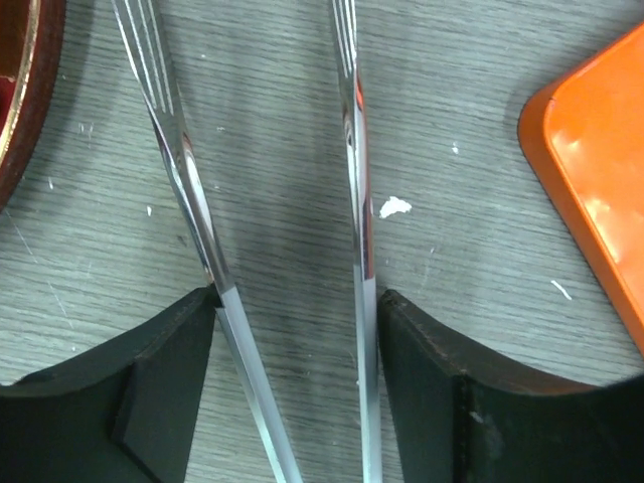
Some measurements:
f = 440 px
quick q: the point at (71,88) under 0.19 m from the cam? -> yes
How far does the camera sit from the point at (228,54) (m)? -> 0.140 m
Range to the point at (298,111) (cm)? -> 14.3 cm
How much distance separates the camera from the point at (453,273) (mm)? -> 152 mm
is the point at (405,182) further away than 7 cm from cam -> yes
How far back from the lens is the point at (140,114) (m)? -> 0.142 m
